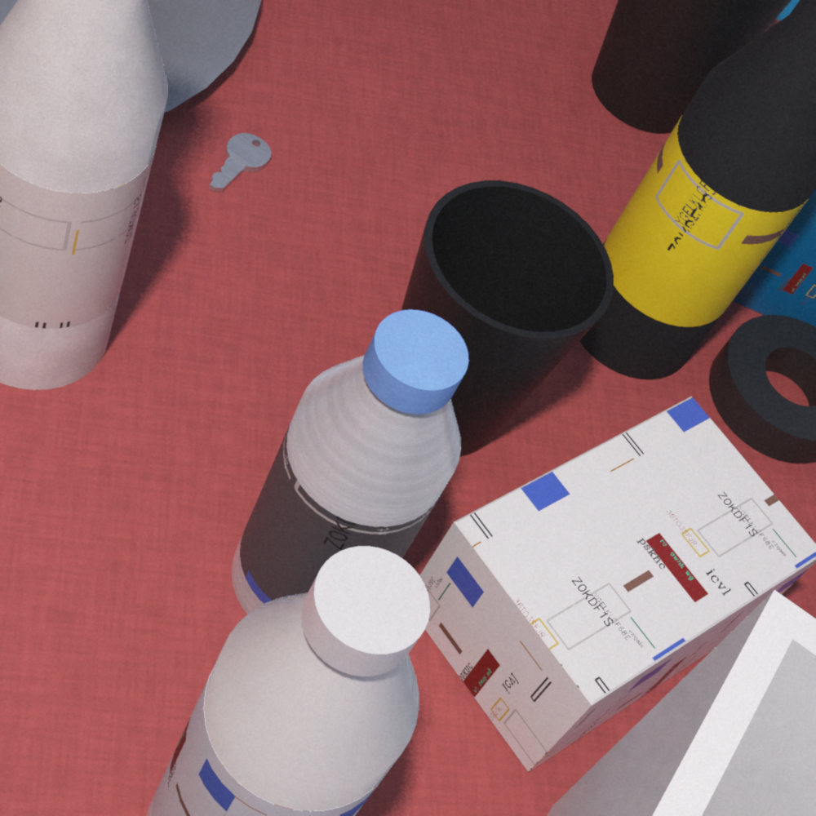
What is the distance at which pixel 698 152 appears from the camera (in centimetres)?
60.8

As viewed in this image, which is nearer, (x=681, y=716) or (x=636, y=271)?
(x=681, y=716)

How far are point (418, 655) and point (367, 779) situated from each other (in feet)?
0.549

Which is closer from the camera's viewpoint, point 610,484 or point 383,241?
point 610,484

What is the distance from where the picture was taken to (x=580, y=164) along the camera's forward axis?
2.525 feet

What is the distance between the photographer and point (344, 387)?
1.619 feet

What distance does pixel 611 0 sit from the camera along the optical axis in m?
0.850

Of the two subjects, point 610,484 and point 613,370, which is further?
point 613,370

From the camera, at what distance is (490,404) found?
607mm

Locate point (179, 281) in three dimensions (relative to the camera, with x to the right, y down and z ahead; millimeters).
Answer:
(-95, -53, 656)

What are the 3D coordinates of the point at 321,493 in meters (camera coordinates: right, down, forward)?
(-0.028, 0.027, 0.504)

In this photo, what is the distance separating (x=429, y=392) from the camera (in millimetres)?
472

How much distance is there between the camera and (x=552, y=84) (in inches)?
31.37

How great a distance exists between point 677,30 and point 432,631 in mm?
320

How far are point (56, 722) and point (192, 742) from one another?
10.1 centimetres

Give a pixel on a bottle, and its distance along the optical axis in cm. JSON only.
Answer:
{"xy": [357, 459], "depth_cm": 49.2}

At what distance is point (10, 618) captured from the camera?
0.551 metres

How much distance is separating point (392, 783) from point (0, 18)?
1.254 ft
